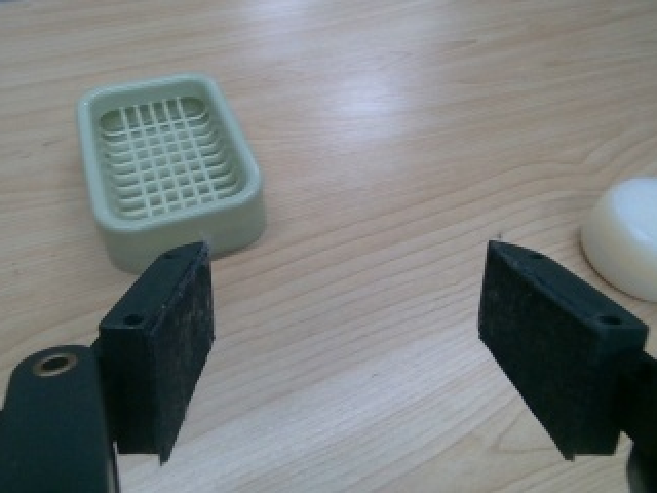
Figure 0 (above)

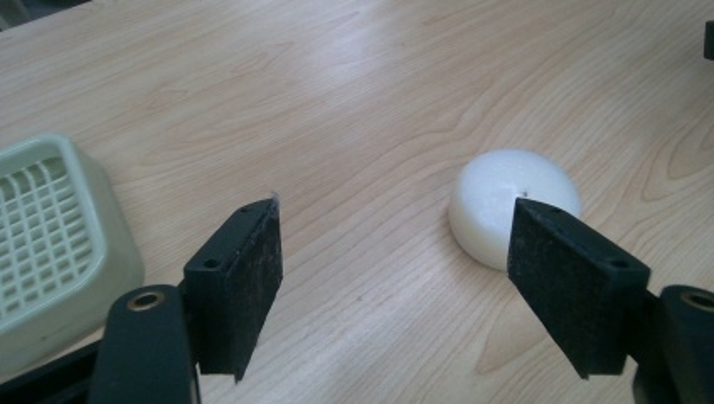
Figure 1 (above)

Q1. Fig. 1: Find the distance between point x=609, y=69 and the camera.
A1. 28.9 cm

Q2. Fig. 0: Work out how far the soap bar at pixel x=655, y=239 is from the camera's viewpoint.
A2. 22.9 cm

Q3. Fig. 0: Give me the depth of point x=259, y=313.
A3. 21.9 cm

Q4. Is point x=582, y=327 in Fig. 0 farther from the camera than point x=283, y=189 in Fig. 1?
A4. no

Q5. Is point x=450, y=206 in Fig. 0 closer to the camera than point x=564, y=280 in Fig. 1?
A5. no

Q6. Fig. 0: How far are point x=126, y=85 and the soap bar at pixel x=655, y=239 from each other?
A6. 30.5 cm

